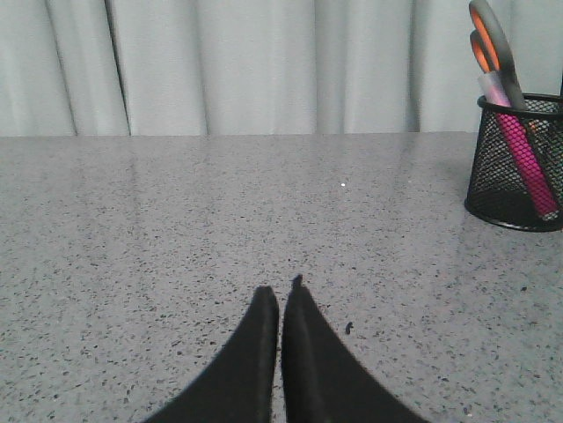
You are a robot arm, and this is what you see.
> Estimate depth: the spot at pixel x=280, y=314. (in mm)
The depth is 222 millimetres.
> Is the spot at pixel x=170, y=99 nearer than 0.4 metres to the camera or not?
no
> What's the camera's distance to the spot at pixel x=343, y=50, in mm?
Its depth is about 604 millimetres.
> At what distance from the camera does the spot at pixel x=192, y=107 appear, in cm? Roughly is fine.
Roughly 60 centimetres from the viewpoint.
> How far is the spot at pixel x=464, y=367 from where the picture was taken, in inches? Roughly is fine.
I'd say 9 inches.
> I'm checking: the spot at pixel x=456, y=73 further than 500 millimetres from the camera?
yes
